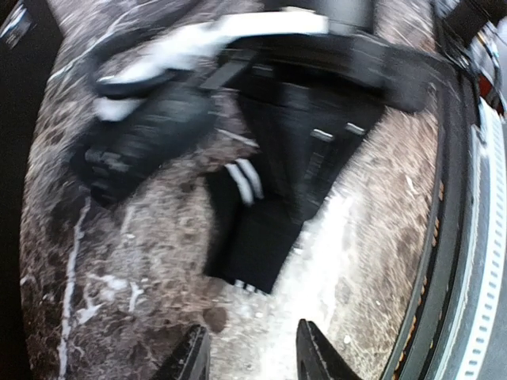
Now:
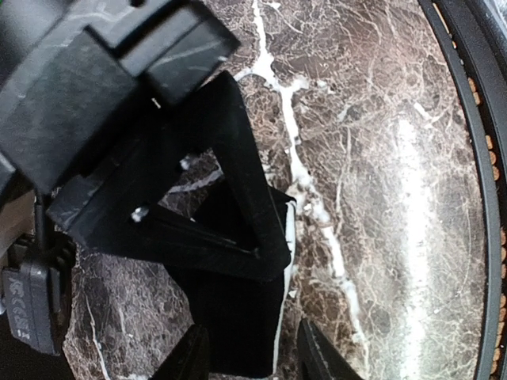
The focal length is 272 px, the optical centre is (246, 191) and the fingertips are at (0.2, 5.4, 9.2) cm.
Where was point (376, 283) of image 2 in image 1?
[351, 267]
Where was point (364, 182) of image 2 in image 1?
[366, 203]
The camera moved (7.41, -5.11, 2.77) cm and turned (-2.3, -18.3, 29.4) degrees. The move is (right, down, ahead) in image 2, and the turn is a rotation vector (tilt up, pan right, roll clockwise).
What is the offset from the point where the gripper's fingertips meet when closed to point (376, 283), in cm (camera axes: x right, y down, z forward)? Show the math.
In image 1: (351, 267)
Lens distortion: noticeable, but triangulation still works here
With the camera's turn undone = (351, 267) rotated by (2.3, 18.3, -29.4) degrees = (493, 172)
Shift in x = 493 − 376 = 117 px
Pixels from centre = 493 − 246 = 247 px
Depth = (focal length × move right − pixels from centre × move ahead) / shift = (272 × 7.41 − 247 × 2.77) / 117 = (2015.52 − 684.19) / 117 = 1331.33 / 117 = 11.4 cm
Right of the camera ≈ 6.1 cm
Down from the camera ≈ 4.4 cm
Offset = (right, down, depth) − fingertips = (6.1, 4.4, 11.4) − (0.2, 5.4, 9.2) = (5.9, -1.0, 2.2) cm
Would the fingertips close on that exact spot? no
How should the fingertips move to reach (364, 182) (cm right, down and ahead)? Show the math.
In image 1: (366, 203)
Lens distortion: small
With the camera's turn undone = (366, 203) rotated by (2.3, 18.3, -29.4) degrees = (472, 94)
Shift in x = 472 − 364 = 108 px
Pixels from centre = 472 − 246 = 226 px
Depth = (focal length × move right − pixels from centre × move ahead) / shift = (272 × 7.41 − 226 × 2.77) / 108 = (2015.52 − 626.02) / 108 = 1389.5 / 108 = 12.9 cm
Right of the camera ≈ 6.0 cm
Down from the camera ≈ -0.4 cm
Offset = (right, down, depth) − fingertips = (6.0, -0.4, 12.9) − (0.2, 5.4, 9.2) = (5.8, -5.8, 3.7) cm
Would the fingertips close on that exact spot? no
